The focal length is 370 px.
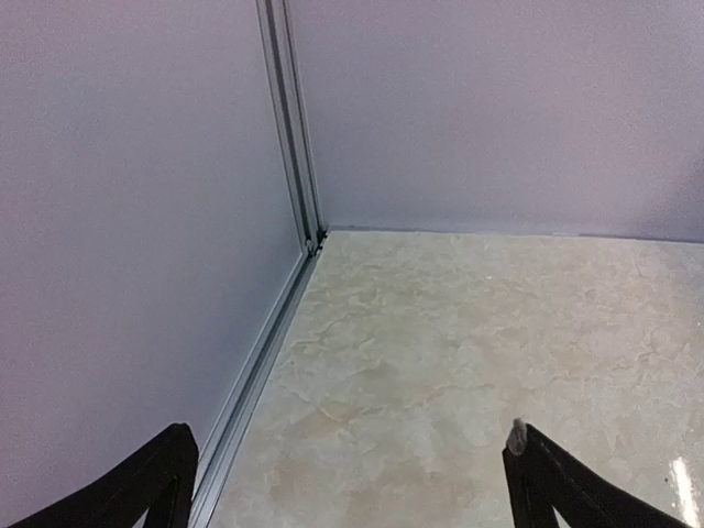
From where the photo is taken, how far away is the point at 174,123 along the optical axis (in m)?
0.27

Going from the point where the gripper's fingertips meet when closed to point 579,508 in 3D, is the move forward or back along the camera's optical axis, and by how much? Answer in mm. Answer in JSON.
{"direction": "back", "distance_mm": 36}

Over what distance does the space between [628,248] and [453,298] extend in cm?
28.5

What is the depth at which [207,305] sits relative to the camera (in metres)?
0.33

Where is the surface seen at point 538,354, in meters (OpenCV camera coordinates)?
(0.179, 0.091, 0.316)

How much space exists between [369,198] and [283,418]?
333 millimetres

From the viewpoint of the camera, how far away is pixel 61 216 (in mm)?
174

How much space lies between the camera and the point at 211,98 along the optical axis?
319 millimetres

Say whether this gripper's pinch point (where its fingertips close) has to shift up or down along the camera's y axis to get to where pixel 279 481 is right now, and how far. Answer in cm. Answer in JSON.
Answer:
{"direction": "down", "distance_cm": 11.8}

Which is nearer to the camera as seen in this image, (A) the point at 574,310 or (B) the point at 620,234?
(A) the point at 574,310

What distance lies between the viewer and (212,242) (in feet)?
1.11

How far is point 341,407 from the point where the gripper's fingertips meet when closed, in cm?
22.2

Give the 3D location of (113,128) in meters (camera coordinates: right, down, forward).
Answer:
(-0.159, -0.088, 0.209)

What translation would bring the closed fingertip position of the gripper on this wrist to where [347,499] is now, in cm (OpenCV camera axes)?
(-0.2, 12.2, 14.0)

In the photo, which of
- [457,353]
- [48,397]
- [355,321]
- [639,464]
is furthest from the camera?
[355,321]

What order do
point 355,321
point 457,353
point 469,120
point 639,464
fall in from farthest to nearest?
point 469,120, point 355,321, point 457,353, point 639,464

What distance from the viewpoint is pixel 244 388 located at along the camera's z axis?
1.129 feet

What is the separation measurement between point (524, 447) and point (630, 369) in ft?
0.97

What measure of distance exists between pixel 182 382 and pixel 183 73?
0.870 ft

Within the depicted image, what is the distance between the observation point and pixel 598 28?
319mm

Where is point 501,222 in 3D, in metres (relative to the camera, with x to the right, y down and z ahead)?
(0.217, -0.051, 0.504)

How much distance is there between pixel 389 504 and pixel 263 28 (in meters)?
0.51

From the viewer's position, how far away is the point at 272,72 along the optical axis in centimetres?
42.7

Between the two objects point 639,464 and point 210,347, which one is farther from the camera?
point 210,347

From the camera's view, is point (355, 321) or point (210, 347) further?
point (355, 321)

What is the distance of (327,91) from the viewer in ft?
1.48

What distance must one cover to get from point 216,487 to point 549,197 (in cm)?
51.4
